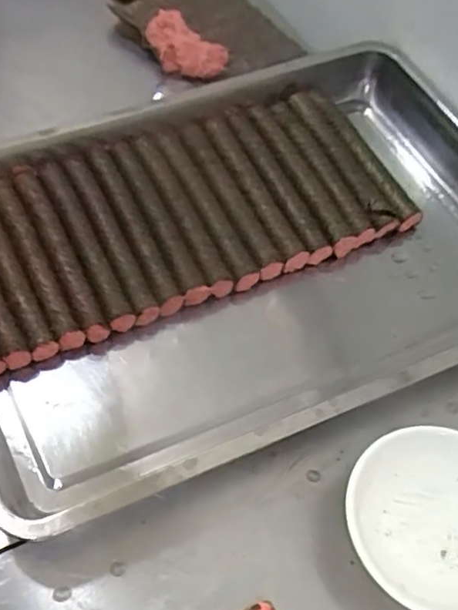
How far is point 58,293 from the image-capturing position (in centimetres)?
53.3

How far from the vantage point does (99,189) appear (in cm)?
61.1

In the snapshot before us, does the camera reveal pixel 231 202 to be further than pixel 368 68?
No

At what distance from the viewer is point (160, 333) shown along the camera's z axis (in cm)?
56.0

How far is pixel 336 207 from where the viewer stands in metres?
0.63

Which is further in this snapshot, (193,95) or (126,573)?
(193,95)

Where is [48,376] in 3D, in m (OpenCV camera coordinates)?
(-0.160, 0.063, 0.513)

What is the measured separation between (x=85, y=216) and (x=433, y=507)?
1.321 feet

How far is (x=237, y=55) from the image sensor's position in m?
0.78

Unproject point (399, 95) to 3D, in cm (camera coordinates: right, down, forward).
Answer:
(17.2, -21.1, 70.8)

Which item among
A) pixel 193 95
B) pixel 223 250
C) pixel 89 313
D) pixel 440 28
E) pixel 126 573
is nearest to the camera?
pixel 126 573

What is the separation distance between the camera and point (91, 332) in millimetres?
517

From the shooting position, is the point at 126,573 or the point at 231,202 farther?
the point at 231,202

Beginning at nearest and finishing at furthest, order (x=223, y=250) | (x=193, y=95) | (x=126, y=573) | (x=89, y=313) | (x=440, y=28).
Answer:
(x=126, y=573), (x=89, y=313), (x=223, y=250), (x=193, y=95), (x=440, y=28)

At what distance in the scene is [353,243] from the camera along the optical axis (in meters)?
0.62

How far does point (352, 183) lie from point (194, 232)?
16.8 centimetres

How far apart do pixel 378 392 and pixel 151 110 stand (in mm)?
384

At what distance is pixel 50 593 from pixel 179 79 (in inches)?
22.75

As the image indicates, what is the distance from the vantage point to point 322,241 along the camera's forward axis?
0.61 meters

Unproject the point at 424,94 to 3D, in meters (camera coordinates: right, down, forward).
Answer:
(0.190, -0.202, 0.680)

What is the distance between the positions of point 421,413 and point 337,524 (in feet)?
0.44

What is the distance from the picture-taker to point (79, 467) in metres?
0.47

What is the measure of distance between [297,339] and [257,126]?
25.2 centimetres
